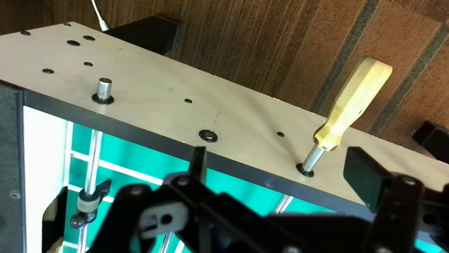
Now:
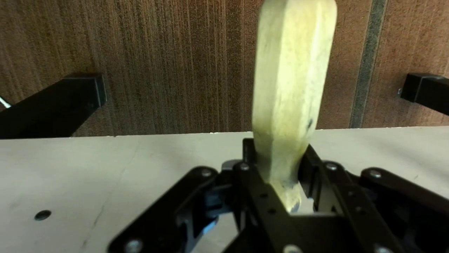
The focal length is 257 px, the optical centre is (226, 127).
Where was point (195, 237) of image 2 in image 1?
on the gripper
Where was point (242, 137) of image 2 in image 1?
[294, 108]
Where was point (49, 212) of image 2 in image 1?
[191, 101]
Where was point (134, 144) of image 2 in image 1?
[227, 85]
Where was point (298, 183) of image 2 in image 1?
moved
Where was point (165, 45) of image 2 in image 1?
[242, 19]
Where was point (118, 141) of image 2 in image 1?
[216, 79]
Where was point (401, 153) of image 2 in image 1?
[394, 159]
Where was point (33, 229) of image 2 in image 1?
[186, 105]
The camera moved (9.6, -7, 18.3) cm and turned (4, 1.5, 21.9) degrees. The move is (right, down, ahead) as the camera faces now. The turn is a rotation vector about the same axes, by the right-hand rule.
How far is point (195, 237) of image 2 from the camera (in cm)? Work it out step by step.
Same point in image 1: it moves with the camera, so can't triangulate
Depth ≈ 11.0 cm
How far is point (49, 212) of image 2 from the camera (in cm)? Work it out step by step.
Same point in image 1: (191, 101)
Lens distortion: small
Corrected for the turn = (191, 101) rotated by (-4, -1.5, -21.9) degrees = (181, 135)
Shift in x = 181 - 49 = 132 px
Pixels from centre = 181 - 226 = -45 px
Depth = (focal length * move right - pixels from centre * move ahead) / shift = (257 * 9.6 - (-45) * 18.3) / 132 = (2467.2 - (-823.5)) / 132 = 3290.7 / 132 = 24.9 cm
